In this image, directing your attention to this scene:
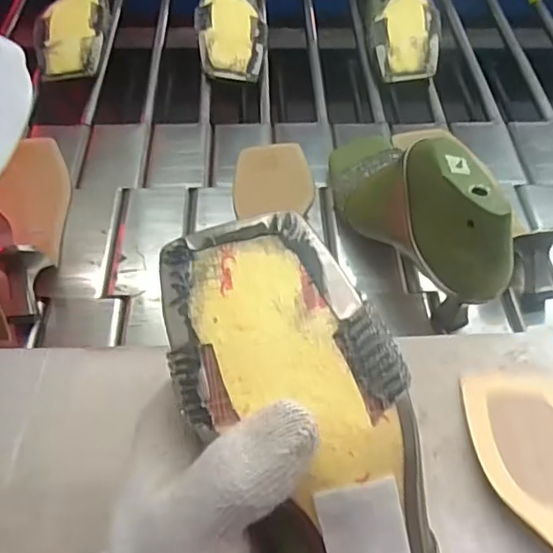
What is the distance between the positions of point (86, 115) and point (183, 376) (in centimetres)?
48.9

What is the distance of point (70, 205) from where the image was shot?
54.4 cm

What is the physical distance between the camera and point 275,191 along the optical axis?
55.3 cm

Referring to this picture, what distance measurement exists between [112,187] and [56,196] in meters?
0.05

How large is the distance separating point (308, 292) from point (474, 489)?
7.79 inches

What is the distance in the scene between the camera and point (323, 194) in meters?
0.57

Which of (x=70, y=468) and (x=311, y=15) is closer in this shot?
(x=70, y=468)

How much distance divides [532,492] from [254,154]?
378 mm

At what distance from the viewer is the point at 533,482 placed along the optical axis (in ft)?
1.12

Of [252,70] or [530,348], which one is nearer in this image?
[530,348]

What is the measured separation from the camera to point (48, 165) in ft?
1.86

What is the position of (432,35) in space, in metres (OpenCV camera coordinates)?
(0.181, -0.280, 0.678)

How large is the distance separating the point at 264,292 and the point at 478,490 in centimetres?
20.8

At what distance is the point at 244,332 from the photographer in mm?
225

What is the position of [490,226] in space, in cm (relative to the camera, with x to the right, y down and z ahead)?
(14.0, -3.3, 38.5)

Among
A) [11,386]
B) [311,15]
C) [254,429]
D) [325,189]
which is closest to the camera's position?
[254,429]

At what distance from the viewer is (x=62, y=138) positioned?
0.60 metres

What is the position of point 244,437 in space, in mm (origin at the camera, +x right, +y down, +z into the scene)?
(-11, 53, 197)

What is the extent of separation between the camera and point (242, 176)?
1.844 feet

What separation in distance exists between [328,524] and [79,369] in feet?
0.75

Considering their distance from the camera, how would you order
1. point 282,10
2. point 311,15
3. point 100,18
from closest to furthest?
point 100,18
point 311,15
point 282,10

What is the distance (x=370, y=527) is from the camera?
216mm

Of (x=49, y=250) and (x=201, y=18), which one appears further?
(x=201, y=18)
